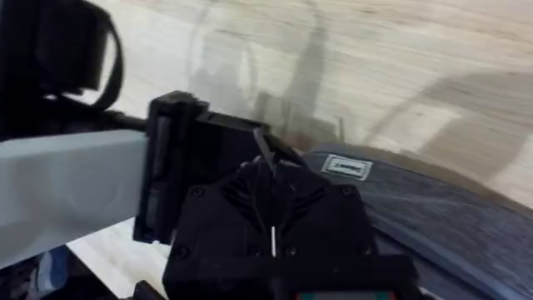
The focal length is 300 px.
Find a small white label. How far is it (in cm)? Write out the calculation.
Location: (343, 166)
Edge pixels: (326, 162), (369, 171)
Span in pixels = √((369 − 326)² + (171 − 162)²) = 44 px
Physical span ≈ 3.5 cm
Distance = focal length × physical span / span in pixels = 300 × 3.5 / 44 = 23.9 cm
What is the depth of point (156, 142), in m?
0.190
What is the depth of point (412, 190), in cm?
22.4
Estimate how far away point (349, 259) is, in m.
0.102
